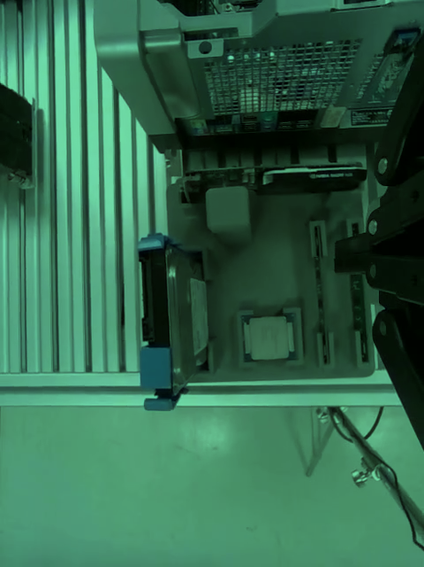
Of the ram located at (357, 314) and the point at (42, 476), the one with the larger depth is the point at (42, 476).
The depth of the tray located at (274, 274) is 369 millimeters.
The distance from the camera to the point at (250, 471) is 1223 millimeters.
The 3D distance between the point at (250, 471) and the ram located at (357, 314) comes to 1081 millimeters.
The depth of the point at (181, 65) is 253 millimeters.
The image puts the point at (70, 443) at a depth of 1317 millimeters.
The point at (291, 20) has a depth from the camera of 215 millimeters.
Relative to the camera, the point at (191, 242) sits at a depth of 381 millimeters.
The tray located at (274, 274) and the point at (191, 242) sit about 97 millimeters from each other.
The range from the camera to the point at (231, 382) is 372 millimeters.
